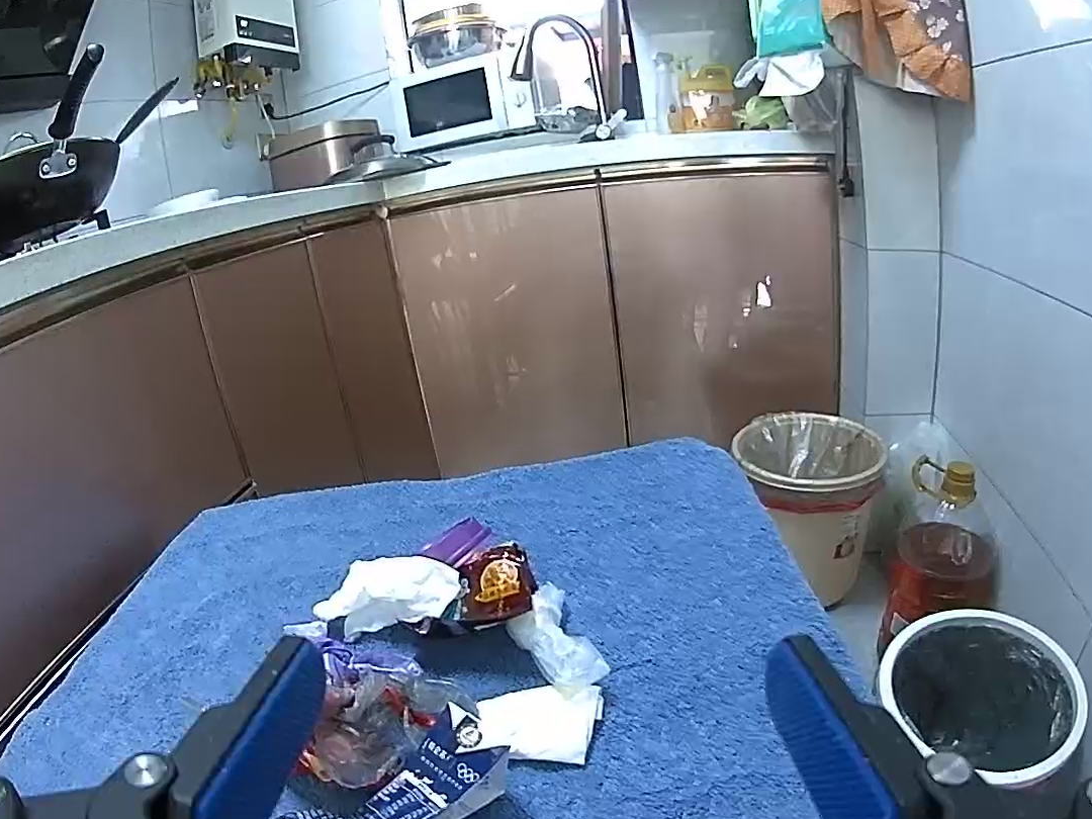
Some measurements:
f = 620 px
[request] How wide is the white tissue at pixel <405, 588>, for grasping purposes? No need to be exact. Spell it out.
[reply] four centimetres
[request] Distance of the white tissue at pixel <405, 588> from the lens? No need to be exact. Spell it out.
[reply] thirty-nine centimetres
